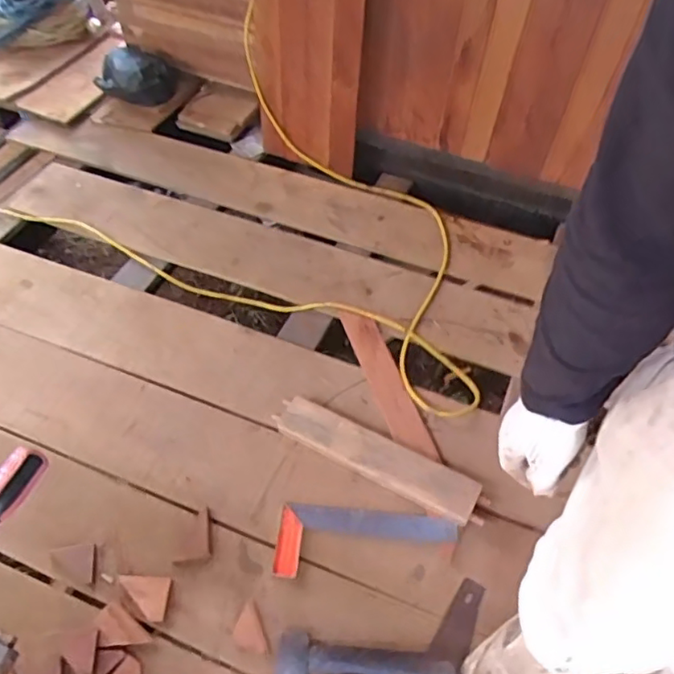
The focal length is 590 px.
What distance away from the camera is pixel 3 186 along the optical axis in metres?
1.843

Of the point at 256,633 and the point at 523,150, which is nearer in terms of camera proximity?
the point at 256,633

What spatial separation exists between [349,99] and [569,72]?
0.504 meters

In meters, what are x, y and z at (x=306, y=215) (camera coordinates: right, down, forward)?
(-0.076, -0.308, 1.480)

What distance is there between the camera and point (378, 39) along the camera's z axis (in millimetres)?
1282

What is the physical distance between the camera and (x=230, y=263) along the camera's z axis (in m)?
1.377

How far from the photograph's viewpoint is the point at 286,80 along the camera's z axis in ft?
4.593

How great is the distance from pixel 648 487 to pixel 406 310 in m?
0.899

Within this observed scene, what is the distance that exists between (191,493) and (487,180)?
3.182 ft

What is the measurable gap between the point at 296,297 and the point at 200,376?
295 millimetres

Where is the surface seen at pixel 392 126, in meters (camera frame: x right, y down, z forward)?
(0.142, -0.533, 1.484)

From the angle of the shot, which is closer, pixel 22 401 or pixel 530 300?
pixel 22 401

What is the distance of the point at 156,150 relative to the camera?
1626 mm

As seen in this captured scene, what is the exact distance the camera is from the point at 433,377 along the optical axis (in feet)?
7.089

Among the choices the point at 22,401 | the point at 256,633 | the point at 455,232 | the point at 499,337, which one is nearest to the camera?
the point at 256,633

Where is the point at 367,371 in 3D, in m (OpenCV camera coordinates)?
(0.065, 0.071, 1.220)

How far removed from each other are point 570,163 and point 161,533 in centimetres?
117.9

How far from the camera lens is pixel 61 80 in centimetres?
177.3

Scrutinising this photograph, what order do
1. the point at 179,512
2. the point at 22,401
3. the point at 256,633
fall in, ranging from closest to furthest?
the point at 256,633, the point at 179,512, the point at 22,401

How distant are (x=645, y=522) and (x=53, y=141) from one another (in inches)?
67.01

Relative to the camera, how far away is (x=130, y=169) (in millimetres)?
1588

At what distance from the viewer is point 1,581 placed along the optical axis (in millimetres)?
927

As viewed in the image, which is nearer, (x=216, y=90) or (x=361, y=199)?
(x=361, y=199)
